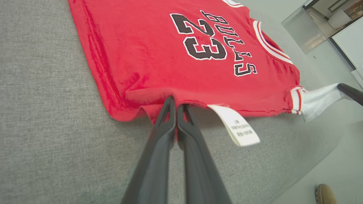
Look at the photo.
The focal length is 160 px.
So which is further, the shoe at 327,198 or the point at 78,133? That's the shoe at 327,198.
How far is the point at 183,80 beyond the point at 86,161 as seen from the camera? It's 8.5 cm deeper.
camera distance: the point at 108,124 less than the point at 289,60? Return a boolean. true
Estimate how far from the lens the point at 335,70 is. I'd estimate 228.3 cm.
Checking: how far is the point at 189,47 from my camera right now? Somewhere near 24.3 cm.
Please compute the straight-line distance between the shoe at 327,198 and the point at 86,161. ~130.5 cm
